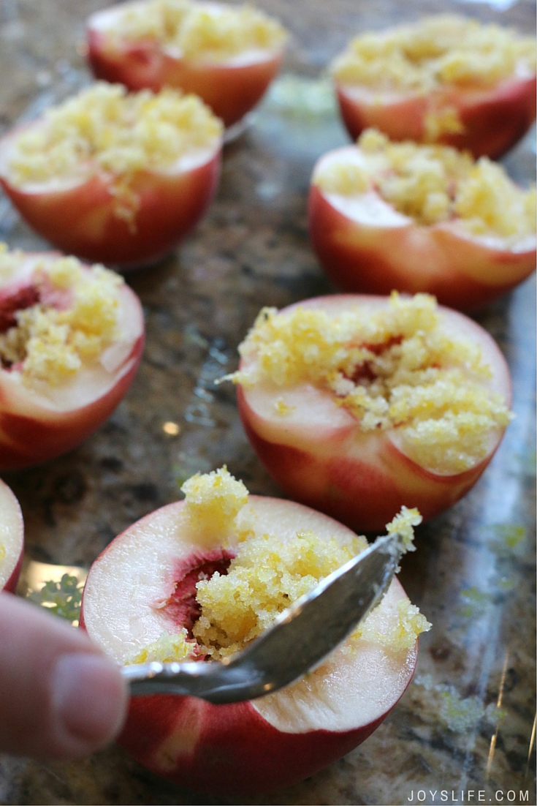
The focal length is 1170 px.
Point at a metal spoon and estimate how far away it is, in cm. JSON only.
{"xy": [283, 636], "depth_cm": 21.8}
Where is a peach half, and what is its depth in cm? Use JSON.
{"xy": [219, 614], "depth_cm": 24.0}
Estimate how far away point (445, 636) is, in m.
0.279
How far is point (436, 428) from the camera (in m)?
0.270
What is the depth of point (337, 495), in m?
0.285
